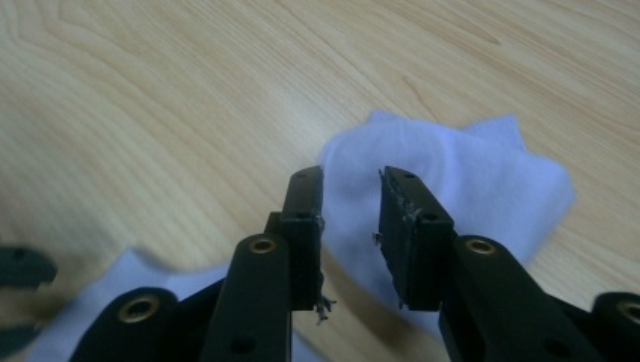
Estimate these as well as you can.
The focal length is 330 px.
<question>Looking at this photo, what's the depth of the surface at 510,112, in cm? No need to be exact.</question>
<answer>17 centimetres</answer>
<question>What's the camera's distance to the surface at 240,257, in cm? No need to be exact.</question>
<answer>7 centimetres</answer>
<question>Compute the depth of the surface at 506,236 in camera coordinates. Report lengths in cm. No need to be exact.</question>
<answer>12 centimetres</answer>
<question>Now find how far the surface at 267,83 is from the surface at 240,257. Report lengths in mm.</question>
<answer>134 millimetres</answer>
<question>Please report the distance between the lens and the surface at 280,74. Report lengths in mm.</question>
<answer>183 millimetres</answer>
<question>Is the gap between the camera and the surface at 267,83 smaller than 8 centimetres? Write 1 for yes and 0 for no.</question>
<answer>0</answer>
